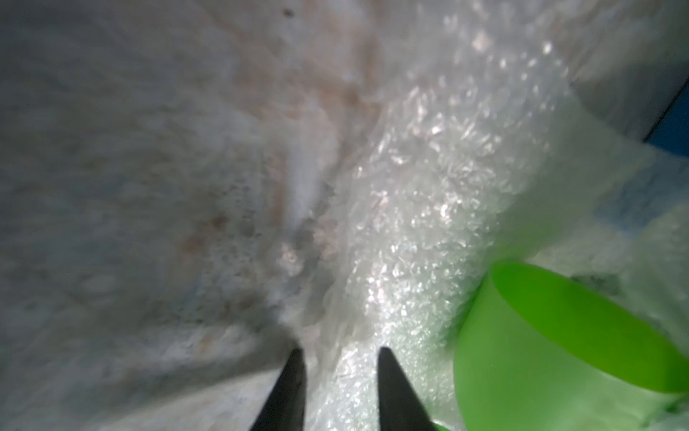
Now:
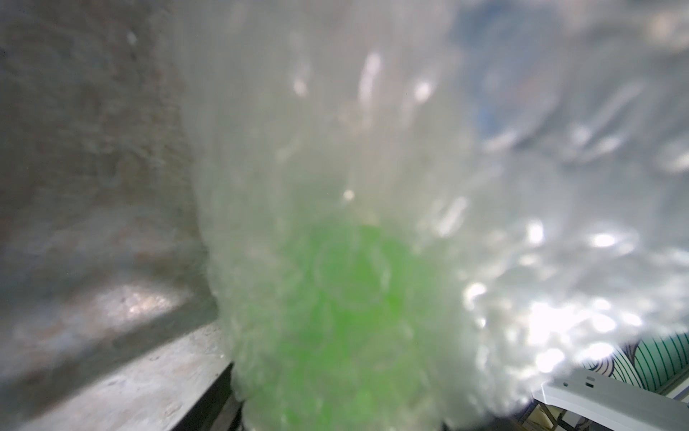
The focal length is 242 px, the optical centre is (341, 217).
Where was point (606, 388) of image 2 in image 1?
out of view
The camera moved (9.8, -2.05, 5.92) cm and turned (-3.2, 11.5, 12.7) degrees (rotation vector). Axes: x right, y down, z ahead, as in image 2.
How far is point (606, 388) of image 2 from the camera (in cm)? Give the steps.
In image 1: out of view, so can't triangulate
Depth by eye ≈ 32.2 cm
